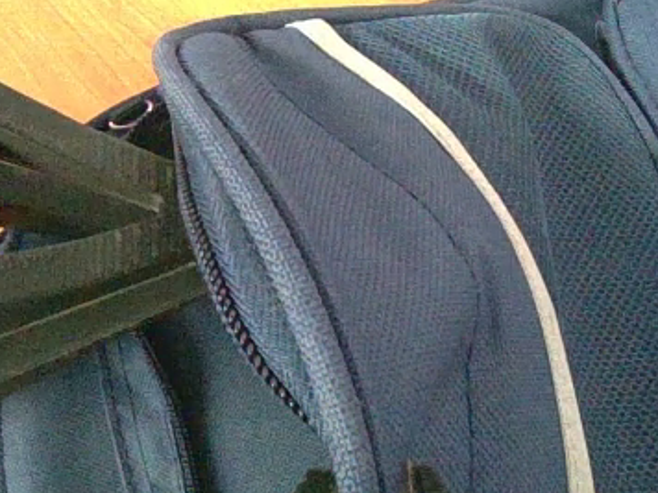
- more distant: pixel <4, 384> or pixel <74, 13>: pixel <74, 13>
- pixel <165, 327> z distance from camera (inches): 8
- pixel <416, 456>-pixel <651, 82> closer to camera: pixel <416, 456>
